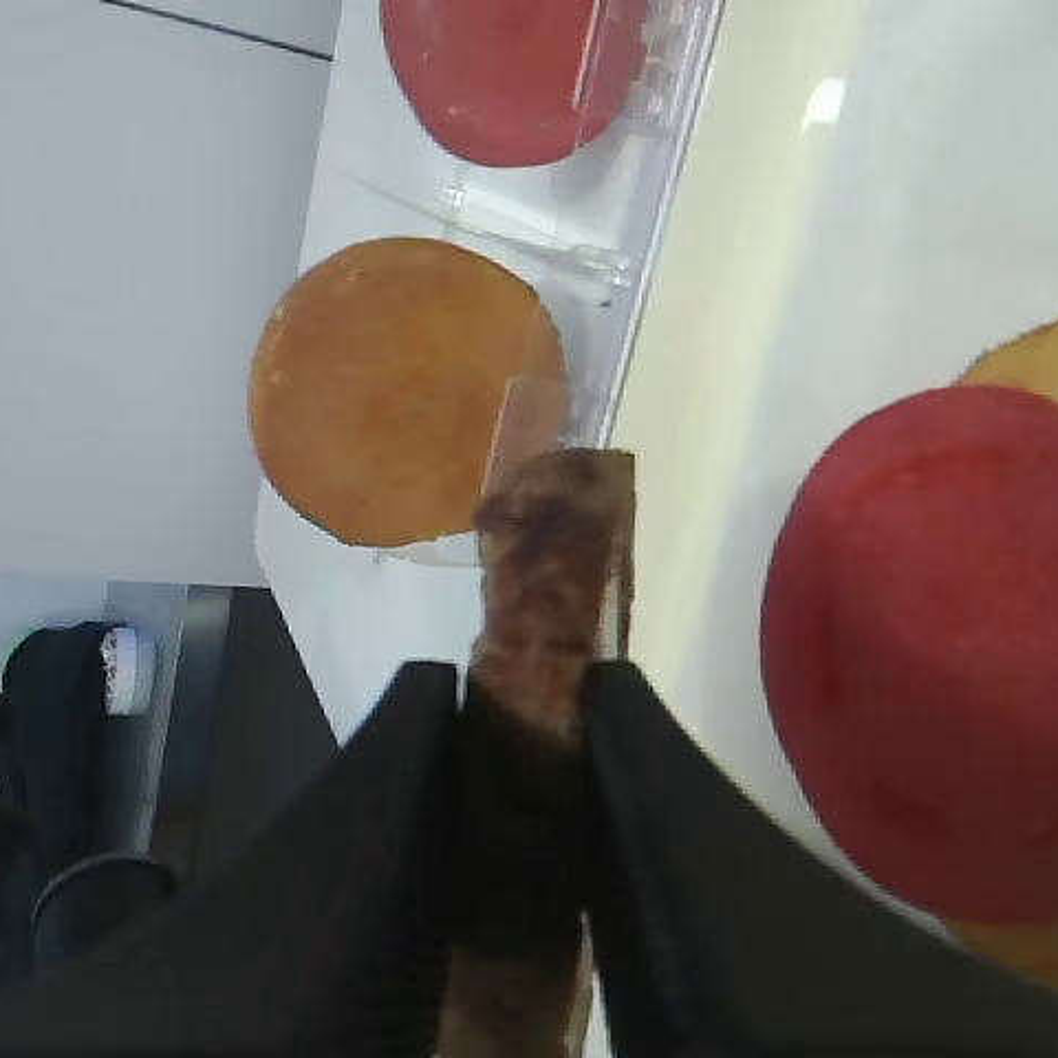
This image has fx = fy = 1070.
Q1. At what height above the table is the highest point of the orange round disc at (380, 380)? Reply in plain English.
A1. Its top is 96 mm up.

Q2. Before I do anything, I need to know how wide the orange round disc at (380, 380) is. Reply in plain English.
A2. That'd be about 74 mm.

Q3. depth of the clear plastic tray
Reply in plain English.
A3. Roughly 348 mm.

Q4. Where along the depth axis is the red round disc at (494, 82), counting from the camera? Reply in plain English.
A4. Around 304 mm.

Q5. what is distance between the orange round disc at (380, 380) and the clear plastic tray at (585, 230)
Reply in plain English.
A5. 89 mm or so.

